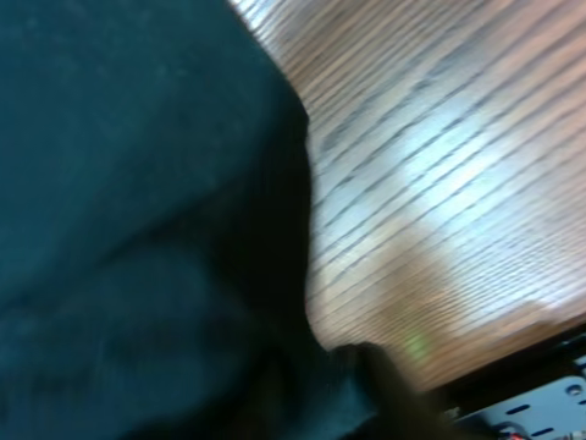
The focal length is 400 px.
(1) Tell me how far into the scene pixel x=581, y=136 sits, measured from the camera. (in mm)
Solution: 162 mm.
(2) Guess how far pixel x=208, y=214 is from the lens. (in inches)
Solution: 7.6 in.
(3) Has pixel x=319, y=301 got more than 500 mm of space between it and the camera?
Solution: No.
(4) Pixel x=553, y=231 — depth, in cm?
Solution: 19.3 cm.
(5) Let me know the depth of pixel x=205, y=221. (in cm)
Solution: 19.6 cm.
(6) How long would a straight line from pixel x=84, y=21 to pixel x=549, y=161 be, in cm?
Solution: 19.7 cm.
